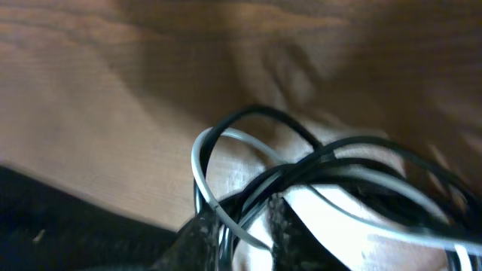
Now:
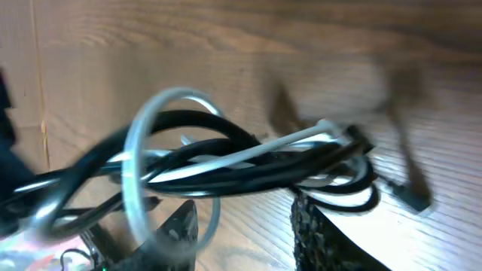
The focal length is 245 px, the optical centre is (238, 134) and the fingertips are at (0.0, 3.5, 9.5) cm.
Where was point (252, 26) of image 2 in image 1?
[111, 14]
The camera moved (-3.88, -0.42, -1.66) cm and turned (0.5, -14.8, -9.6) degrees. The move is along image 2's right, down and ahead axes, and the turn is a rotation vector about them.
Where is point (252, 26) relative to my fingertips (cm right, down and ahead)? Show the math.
Match in image 1: (111, 14)
Lens distortion: small
Corrected for the turn = (111, 14) rotated by (-0.5, 14.8, 9.6) degrees = (202, 13)
Parallax in x = 202 - 252 = -50 px
Pixels from centre = 202 - 238 = -36 px
Depth = (focal length * move right - pixels from centre * move ahead) / parallax = (245 * (-3.88) - (-36) * (-1.66)) / (-50) = (-950.6 - 59.76) / (-50) = -1010.36 / (-50) = 20.2 cm
Right of the camera = (x - centre x) * depth / focal length = (252 - 238) * 20.2 / 245 = 1.2 cm
Down from the camera = (y - centre y) * depth / focal length = (26 - 134) * 20.2 / 245 = -8.9 cm
From the fingertips = (right, down, depth) - fingertips = (1.2, -8.9, 20.2) - (0.0, 3.5, 9.5) = (1.2, -12.4, 10.7) cm
Between the fingers? no
